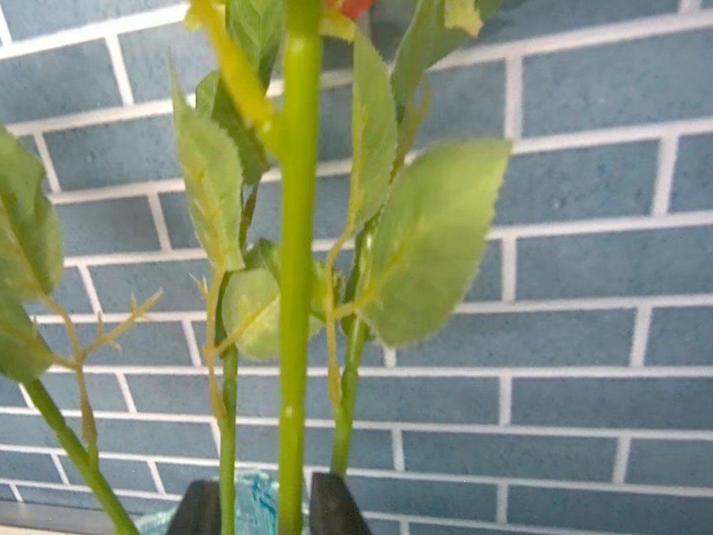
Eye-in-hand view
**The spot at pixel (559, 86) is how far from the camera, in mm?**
232 mm

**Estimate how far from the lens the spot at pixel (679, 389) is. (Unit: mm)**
308 mm

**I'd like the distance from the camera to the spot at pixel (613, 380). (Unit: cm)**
30.6 cm

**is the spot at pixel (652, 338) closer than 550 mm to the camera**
Yes

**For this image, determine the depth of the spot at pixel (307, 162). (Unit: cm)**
6.4 cm

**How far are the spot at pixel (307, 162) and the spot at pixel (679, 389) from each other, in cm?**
30.9 cm

